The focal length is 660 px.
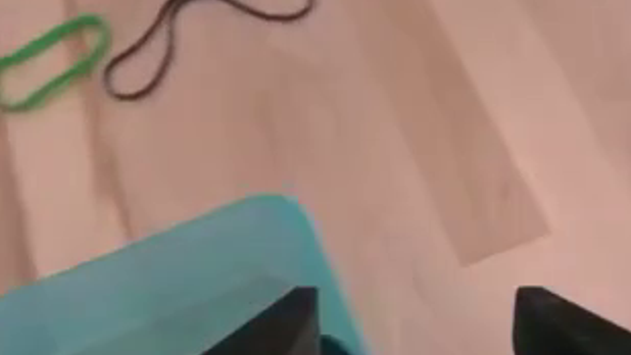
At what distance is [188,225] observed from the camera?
12.44 inches

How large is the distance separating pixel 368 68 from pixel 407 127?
4.1 centimetres

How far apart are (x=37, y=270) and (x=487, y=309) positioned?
0.206 m

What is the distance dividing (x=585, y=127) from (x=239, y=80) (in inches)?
7.09

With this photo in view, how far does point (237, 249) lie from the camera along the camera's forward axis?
30.9 centimetres

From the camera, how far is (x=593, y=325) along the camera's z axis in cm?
8.6

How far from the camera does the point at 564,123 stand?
1.094 feet

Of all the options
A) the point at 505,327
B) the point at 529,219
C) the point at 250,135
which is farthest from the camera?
the point at 250,135

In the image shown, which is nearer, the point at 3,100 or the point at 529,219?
the point at 529,219

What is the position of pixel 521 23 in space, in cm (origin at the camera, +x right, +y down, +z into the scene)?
(11.4, -8.5, 36.2)

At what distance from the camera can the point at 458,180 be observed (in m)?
0.321

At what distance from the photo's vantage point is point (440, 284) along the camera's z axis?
0.299 meters

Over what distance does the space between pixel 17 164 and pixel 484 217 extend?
0.231 metres

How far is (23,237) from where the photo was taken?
1.036 ft

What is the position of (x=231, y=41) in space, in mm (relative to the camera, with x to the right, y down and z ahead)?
(-45, -73, 362)

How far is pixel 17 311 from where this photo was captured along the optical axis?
0.985 feet

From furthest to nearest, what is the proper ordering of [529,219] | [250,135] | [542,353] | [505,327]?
[250,135] > [529,219] > [505,327] > [542,353]

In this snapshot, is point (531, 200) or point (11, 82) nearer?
point (531, 200)

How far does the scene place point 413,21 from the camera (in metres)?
0.365

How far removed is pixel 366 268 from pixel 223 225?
71mm

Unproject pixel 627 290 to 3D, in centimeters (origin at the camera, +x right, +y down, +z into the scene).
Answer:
(14.4, 5.2, 29.4)

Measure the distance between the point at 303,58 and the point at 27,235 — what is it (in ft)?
0.534

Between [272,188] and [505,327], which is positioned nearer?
[505,327]
